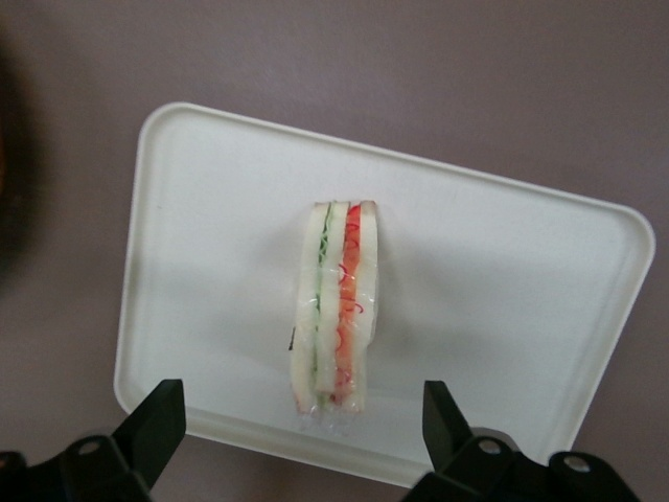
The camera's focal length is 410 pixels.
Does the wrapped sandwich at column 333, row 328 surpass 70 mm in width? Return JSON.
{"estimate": false}
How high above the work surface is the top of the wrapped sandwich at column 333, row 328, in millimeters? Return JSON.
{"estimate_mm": 72}
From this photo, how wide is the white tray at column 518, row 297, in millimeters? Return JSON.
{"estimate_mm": 267}
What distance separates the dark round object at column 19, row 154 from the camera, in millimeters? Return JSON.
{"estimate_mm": 311}
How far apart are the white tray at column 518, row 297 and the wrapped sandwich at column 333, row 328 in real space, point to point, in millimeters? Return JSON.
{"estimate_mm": 152}
